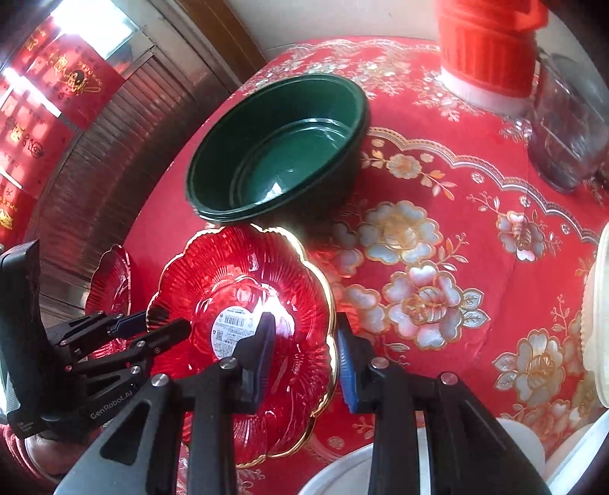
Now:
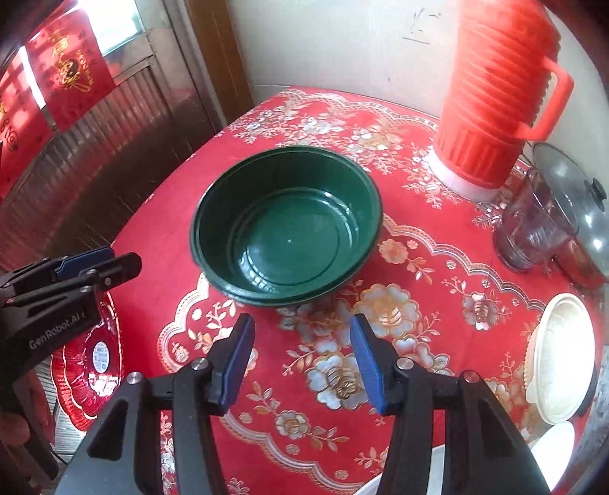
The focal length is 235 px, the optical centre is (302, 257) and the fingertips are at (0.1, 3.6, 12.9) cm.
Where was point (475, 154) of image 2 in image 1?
[481, 55]
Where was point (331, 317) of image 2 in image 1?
[329, 243]
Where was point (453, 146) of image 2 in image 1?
[457, 53]
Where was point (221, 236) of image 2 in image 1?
[222, 184]
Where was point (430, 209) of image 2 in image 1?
[446, 121]
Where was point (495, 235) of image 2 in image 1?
[530, 149]
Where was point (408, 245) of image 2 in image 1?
[422, 158]
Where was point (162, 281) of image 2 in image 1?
[175, 228]
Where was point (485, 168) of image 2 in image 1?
[499, 71]
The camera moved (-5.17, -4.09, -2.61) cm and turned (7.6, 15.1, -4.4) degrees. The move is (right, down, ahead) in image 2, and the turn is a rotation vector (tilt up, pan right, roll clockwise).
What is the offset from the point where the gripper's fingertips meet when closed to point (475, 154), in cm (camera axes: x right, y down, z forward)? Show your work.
In image 1: (481, 55)
Lens distortion: too large to triangulate
Depth by eye ≈ 19.4 cm
Right of the camera ≈ 19.8 cm
Down from the camera ≈ -11.8 cm
Offset = (right, down, depth) − fingertips = (19.8, -11.8, 19.4) − (0.1, 3.6, 12.9) = (19.7, -15.4, 6.5) cm
Would closing now pinch that exact spot? no
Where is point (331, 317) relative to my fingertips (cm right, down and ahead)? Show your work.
In image 1: (329, 243)
Lens distortion: small
Without the rotation = (329, 243) rotated by (-7.6, -15.1, 4.4) degrees = (266, 274)
Disparity in x = 266 − 331 = -65 px
Pixels from centre = 266 − 302 = -36 px
Depth = (focal length × move right − pixels from centre × move ahead) / disparity = (235 × (-5.17) − (-36) × (-2.61)) / (-65) = (-1214.95 − 93.96) / (-65) = -1308.91 / (-65) = 20.1 cm
Right of the camera ≈ 2.6 cm
Down from the camera ≈ 5.3 cm
Offset = (right, down, depth) − fingertips = (2.6, 5.3, 20.1) − (0.1, 3.6, 12.9) = (2.5, 1.7, 7.2) cm
Would closing now pinch that exact spot? no
